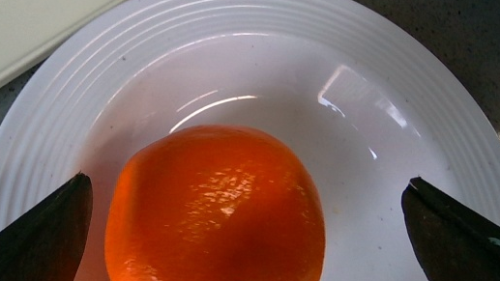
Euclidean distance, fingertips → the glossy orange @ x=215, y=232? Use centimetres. 1.4 cm in a straight line.
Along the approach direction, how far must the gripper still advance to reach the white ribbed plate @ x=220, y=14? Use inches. 3.6 in ahead.
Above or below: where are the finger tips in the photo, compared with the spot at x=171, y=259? The finger tips appear above the spot at x=171, y=259 in the photo.
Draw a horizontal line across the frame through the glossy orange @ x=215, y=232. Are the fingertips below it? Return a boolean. False.
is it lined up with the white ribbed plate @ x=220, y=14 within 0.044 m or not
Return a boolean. true
